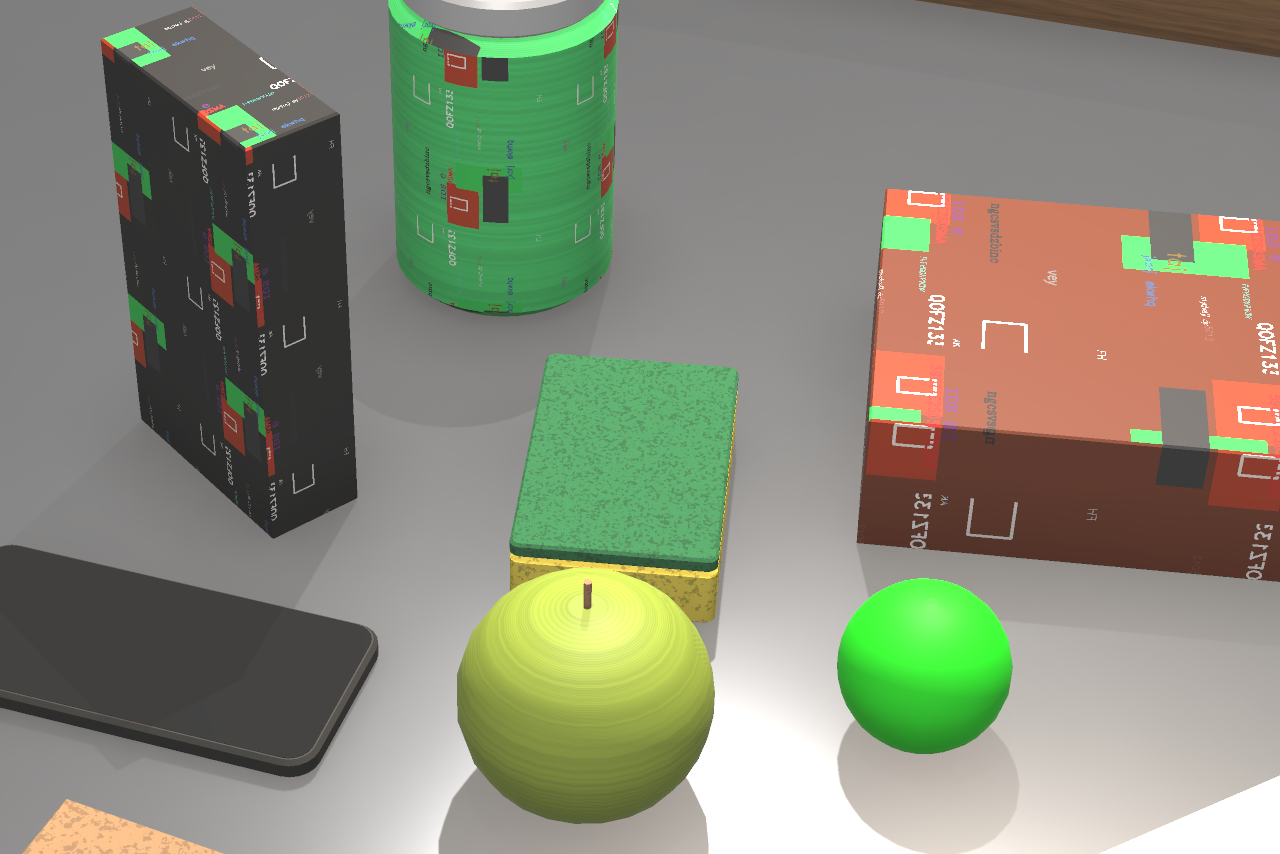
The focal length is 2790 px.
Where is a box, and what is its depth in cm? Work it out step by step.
Position in the image: (235, 266)
Edge pixels: (214, 23), (269, 535)
Apparent span = √((269 − 214)² + (535 − 23)²) = 515 px
True span ≈ 18.1 cm
Distance = focal length × true span / apparent span = 2790 × 18.1 / 515 = 98.1 cm
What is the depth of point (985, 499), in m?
0.977
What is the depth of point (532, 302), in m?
1.089
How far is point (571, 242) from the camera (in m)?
1.080
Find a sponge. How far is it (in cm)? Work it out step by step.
Position in the image: (629, 475)
Edge pixels: (523, 474), (727, 496)
Apparent span = √((727 − 523)² + (496 − 474)²) = 205 px
True span ≈ 7.2 cm
Distance = focal length × true span / apparent span = 2790 × 7.2 / 205 = 98.0 cm
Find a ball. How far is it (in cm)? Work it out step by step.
Position in the image: (924, 666)
Edge pixels: (837, 666), (1012, 666)
Apparent span = 1012 − 837 = 175 px
True span ≈ 5.6 cm
Distance = focal length × true span / apparent span = 2790 × 5.6 / 175 = 89.3 cm
